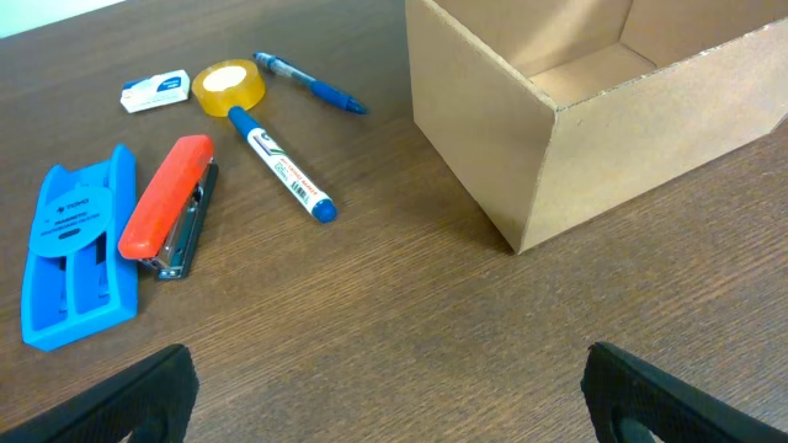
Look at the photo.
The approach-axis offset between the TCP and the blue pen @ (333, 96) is 25.6 centimeters.
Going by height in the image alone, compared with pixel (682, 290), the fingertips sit lower.
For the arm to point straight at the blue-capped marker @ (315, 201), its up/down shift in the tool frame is 2.5 centimeters down.
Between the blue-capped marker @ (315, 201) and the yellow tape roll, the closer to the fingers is the blue-capped marker.
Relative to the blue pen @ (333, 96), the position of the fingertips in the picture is lower.
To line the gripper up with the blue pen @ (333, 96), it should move 4.8 centimeters to the left and 2.3 centimeters up.
